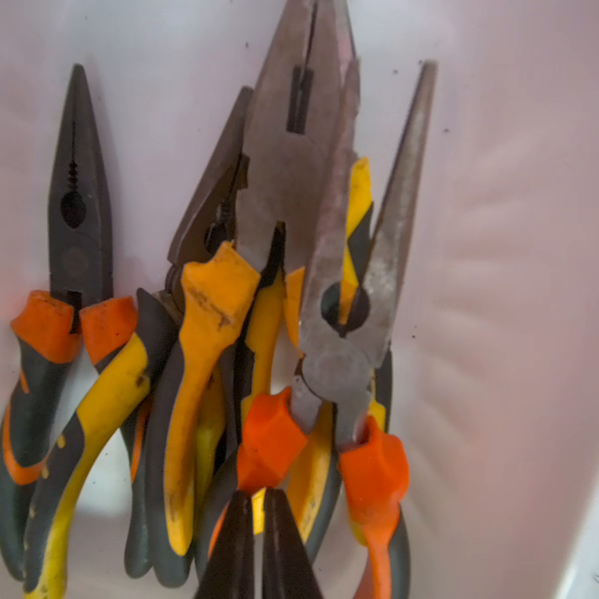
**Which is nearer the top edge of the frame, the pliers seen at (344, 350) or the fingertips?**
The pliers seen at (344, 350)

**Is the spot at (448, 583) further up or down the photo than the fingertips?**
Down

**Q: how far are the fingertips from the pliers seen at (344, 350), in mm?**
Around 49 mm

